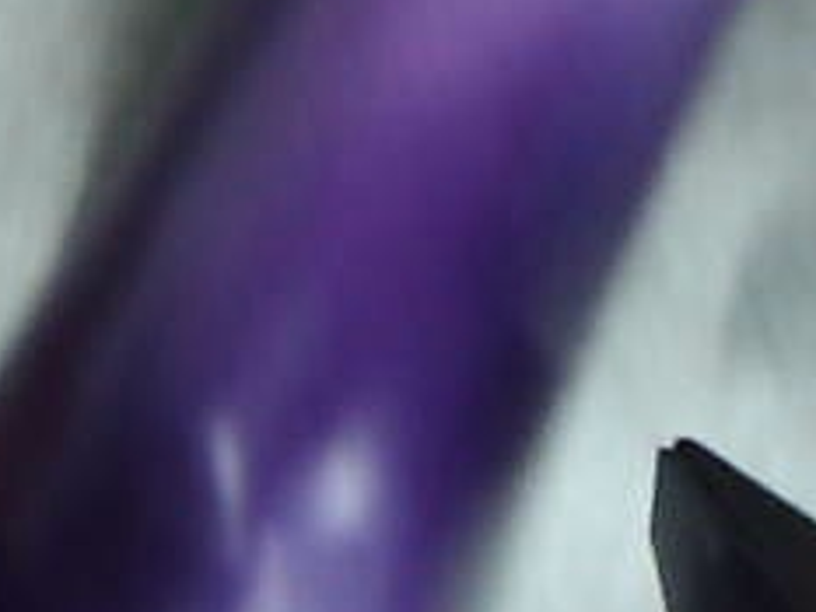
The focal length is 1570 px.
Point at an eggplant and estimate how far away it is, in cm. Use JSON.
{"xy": [173, 606], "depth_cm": 10.2}
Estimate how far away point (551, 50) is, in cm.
11.6
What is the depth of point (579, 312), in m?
0.121
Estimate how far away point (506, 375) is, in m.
0.114
